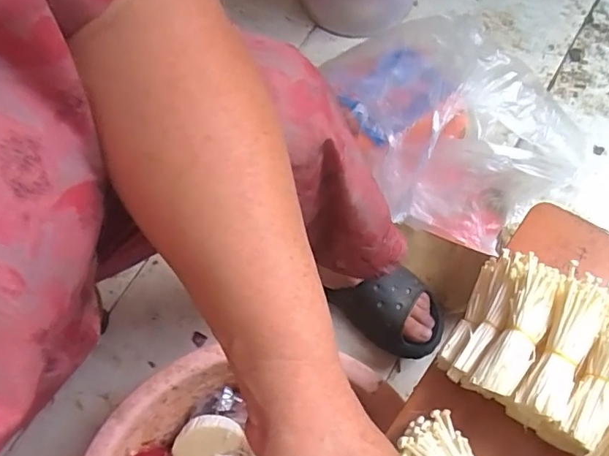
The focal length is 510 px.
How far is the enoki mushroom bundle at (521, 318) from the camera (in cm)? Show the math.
Endpoints: (547, 265), (489, 396)
Real size ≈ 11.6 cm
Size in pixels = sqrt((547 - 489)^2 + (396 - 265)^2) = 143 px
Distance from the camera = focal length * real size / size in pixels = 510 * 11.6 / 143 = 41.4 cm
